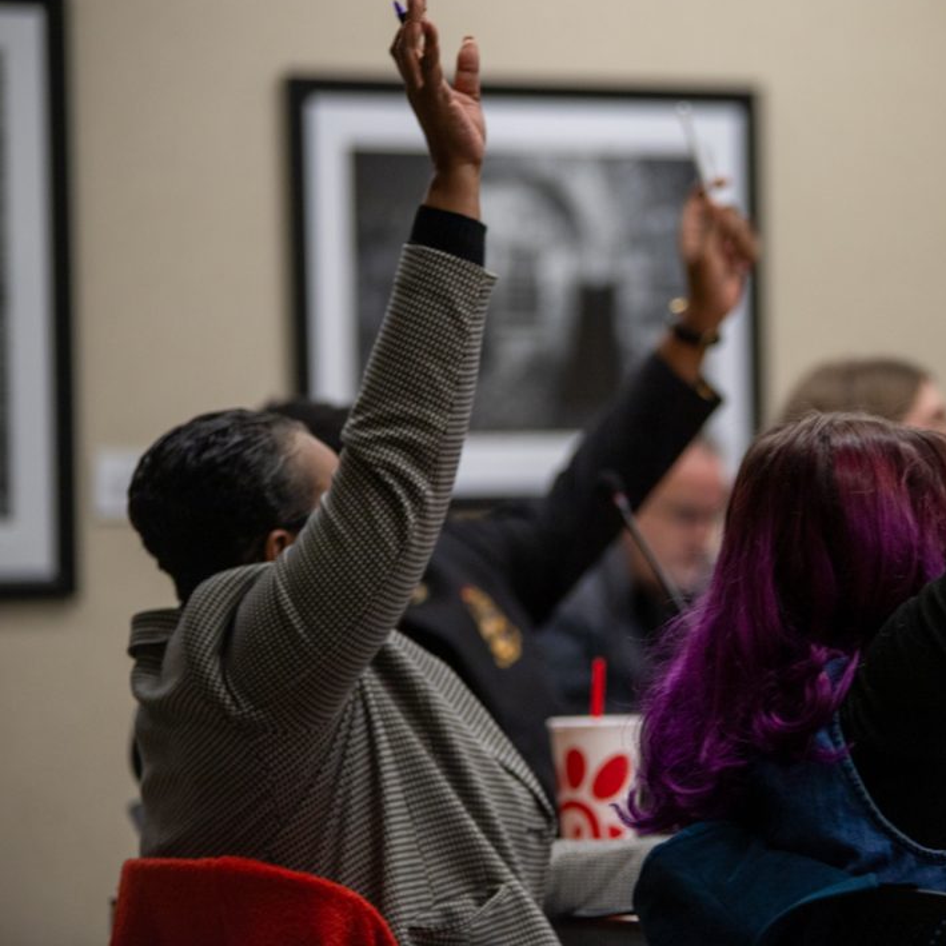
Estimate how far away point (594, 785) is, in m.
5.905
